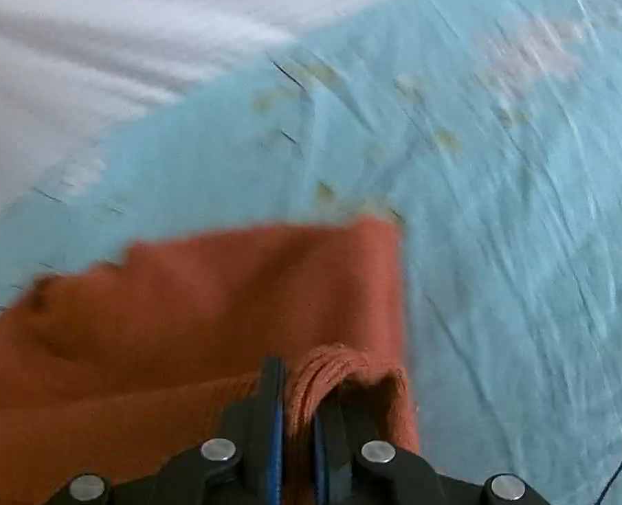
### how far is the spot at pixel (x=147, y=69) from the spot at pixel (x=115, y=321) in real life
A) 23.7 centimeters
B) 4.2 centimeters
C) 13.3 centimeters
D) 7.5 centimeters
A

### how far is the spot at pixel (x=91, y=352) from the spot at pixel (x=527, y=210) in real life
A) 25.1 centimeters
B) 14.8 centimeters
A

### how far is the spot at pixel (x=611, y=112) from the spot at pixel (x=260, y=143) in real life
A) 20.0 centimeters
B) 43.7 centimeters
A

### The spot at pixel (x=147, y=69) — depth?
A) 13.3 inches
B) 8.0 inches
A

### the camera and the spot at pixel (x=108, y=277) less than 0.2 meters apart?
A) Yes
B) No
B

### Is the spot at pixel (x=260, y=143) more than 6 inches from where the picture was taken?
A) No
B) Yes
B

